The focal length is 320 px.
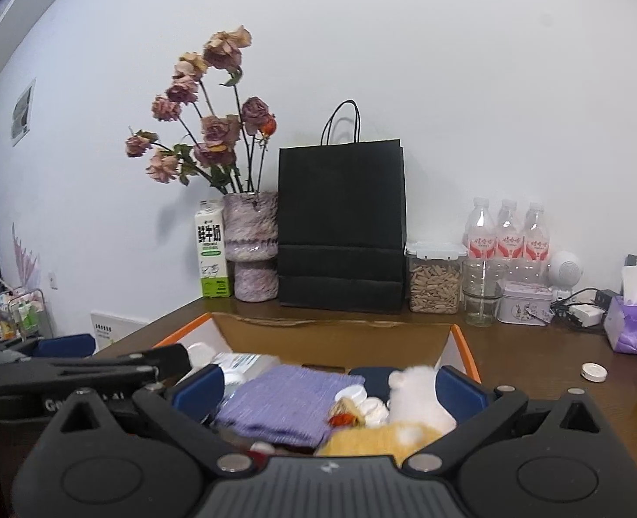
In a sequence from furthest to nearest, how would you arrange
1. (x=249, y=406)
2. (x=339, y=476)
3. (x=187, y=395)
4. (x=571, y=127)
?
(x=571, y=127)
(x=249, y=406)
(x=187, y=395)
(x=339, y=476)

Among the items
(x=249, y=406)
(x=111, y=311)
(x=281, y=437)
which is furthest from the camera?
(x=111, y=311)

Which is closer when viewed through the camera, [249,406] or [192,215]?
[249,406]

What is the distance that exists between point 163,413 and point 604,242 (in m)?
0.82

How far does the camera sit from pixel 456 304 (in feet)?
1.87

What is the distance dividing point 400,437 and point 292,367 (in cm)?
17.1

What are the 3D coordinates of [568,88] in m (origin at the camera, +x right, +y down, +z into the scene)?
(0.544, -0.400, 0.487)

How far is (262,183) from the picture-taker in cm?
76.8

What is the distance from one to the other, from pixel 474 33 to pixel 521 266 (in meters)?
0.53

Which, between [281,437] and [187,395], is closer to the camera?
[187,395]

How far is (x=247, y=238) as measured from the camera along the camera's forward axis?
670 mm

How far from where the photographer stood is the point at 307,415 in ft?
0.79

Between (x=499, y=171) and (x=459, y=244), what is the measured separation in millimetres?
183

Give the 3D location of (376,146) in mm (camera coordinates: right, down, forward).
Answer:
(103, -207, 561)

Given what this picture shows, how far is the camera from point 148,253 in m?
0.94

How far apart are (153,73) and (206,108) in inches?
11.75

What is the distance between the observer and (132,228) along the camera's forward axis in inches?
37.22

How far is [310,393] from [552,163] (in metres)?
0.66

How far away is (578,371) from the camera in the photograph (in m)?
0.32

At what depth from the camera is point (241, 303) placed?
2.315 ft

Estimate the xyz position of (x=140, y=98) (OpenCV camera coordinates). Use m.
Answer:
(-0.578, -0.533, 0.850)

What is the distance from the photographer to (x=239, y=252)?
26.80 inches

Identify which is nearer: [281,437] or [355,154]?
[281,437]
